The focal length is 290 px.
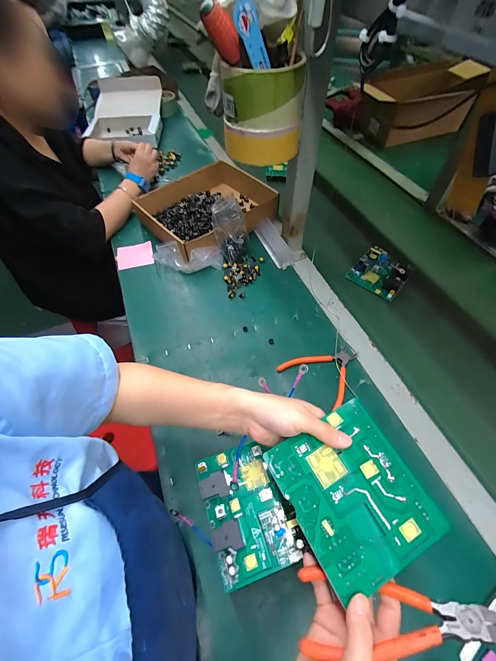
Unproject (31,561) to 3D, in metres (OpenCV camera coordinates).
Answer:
(-0.121, 0.129, 0.162)

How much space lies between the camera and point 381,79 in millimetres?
1011

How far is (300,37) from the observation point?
41.6 centimetres

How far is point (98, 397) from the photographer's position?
0.964ft

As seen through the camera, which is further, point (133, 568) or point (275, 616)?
point (275, 616)

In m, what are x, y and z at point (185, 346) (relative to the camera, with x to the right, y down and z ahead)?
(-0.123, 0.031, 0.568)

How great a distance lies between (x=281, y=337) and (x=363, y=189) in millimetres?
698

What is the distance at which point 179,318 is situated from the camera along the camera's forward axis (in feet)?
2.005

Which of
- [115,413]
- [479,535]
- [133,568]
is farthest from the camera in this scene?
[479,535]

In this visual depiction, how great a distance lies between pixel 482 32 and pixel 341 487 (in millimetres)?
428

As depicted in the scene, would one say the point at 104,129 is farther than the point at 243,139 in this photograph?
Yes

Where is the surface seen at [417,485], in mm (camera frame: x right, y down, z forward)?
(156, 143, 267)

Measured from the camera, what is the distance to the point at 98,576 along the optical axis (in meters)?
0.183

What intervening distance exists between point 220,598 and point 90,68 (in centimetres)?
187.4

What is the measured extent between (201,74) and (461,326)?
5.328 ft

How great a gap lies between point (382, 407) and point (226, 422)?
0.313 m

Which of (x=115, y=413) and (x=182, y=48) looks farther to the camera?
(x=182, y=48)

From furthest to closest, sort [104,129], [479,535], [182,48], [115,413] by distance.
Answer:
1. [182,48]
2. [104,129]
3. [479,535]
4. [115,413]

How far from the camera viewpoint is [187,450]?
18.47 inches

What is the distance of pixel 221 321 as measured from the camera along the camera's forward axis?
596 mm

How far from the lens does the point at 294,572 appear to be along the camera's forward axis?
37.8 centimetres

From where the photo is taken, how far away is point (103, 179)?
91.6cm

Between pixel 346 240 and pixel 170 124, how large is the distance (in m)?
0.845
